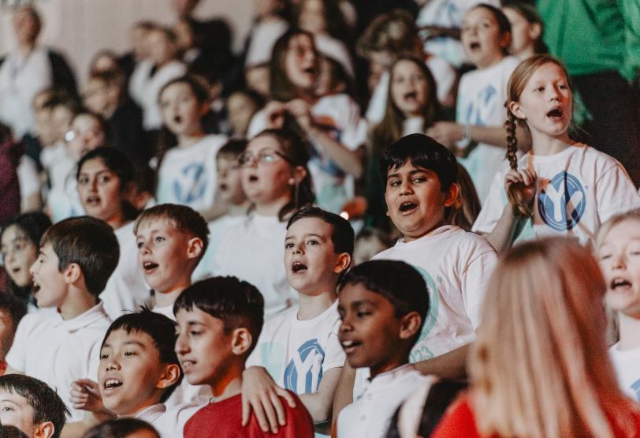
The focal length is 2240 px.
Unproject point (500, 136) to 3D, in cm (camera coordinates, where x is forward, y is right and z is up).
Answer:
(1011, 81, 37)

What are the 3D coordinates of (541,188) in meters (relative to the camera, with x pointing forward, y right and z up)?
(8.37, 0.83, 0.11)

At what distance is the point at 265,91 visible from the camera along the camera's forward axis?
14852 millimetres

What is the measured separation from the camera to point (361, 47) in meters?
13.8

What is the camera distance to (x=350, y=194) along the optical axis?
12578mm

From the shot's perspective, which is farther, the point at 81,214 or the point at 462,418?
the point at 81,214

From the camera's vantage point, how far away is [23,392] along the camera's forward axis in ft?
26.8

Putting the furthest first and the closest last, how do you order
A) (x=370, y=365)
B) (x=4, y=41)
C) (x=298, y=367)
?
1. (x=4, y=41)
2. (x=298, y=367)
3. (x=370, y=365)

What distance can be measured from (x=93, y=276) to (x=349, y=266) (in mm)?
1453

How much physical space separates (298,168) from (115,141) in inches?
180

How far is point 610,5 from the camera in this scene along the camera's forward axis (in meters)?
10.4

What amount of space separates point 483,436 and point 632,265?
67.9 inches

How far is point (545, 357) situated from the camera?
4.96 metres

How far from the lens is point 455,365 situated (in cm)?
704

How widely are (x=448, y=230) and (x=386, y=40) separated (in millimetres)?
5739

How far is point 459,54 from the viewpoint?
529 inches

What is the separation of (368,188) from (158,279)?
3.19 metres

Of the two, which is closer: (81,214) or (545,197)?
(545,197)

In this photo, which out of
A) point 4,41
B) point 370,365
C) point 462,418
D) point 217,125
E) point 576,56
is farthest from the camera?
point 4,41

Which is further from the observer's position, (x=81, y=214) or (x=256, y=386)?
(x=81, y=214)

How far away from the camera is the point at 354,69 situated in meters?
14.9

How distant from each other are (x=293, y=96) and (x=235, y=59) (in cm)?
426

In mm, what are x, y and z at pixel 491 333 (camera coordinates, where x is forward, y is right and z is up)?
(5039, 386, -257)
